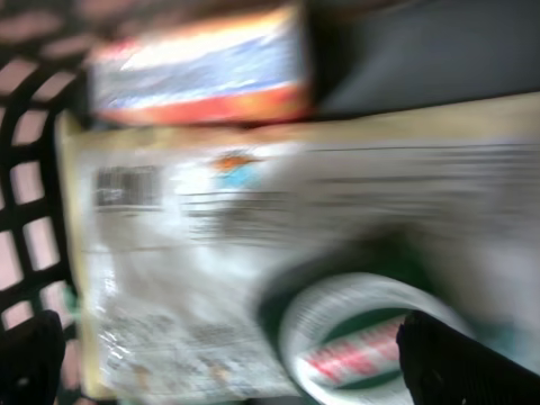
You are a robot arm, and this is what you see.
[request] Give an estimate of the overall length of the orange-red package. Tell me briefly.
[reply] It measures roughly 7.0 centimeters.
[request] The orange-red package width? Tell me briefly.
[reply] It's about 3.0 centimeters across.
